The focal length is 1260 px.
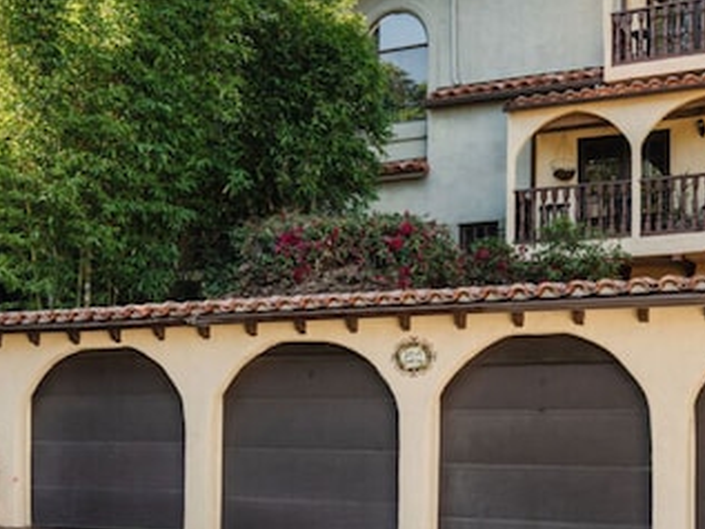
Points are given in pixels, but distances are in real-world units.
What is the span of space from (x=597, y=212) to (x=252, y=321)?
8042 mm

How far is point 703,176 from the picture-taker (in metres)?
19.1

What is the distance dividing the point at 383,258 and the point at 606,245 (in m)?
4.58

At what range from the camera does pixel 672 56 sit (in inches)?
797

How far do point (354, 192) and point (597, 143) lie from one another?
476 cm

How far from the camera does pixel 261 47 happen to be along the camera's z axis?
61.5 ft

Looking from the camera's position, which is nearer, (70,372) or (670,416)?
(670,416)

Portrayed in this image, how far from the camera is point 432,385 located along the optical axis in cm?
1286

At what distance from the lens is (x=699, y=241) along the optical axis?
749 inches

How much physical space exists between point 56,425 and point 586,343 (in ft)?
22.0

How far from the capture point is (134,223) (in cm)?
1701

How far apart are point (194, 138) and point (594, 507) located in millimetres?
7914

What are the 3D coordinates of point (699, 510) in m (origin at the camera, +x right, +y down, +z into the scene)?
(3.19, 2.26, 11.63)

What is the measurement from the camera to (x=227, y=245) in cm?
1868

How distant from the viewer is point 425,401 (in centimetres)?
1286

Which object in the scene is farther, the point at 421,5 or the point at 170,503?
the point at 421,5

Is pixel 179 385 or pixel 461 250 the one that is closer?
pixel 179 385

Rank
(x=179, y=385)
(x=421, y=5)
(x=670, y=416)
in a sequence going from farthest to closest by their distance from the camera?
1. (x=421, y=5)
2. (x=179, y=385)
3. (x=670, y=416)

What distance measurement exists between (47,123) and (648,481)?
28.6 feet

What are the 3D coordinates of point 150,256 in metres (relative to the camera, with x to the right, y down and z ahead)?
(-2.76, -0.11, 17.18)

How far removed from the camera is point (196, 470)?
14145 mm

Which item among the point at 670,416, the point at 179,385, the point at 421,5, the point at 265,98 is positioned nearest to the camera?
the point at 670,416

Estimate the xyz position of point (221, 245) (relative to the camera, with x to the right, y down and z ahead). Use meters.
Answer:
(-1.95, -0.28, 18.71)
